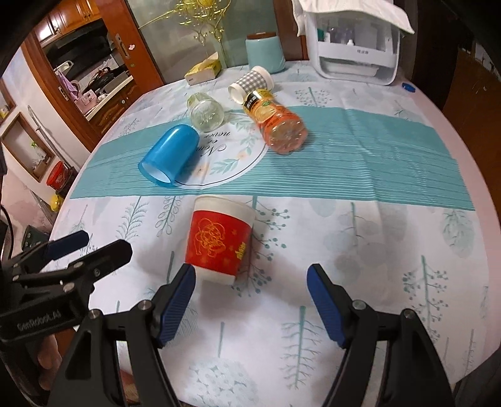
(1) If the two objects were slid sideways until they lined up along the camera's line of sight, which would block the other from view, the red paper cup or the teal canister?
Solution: the red paper cup
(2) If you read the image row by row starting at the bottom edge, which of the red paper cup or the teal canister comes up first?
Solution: the red paper cup
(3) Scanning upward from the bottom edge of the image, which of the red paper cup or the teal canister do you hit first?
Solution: the red paper cup
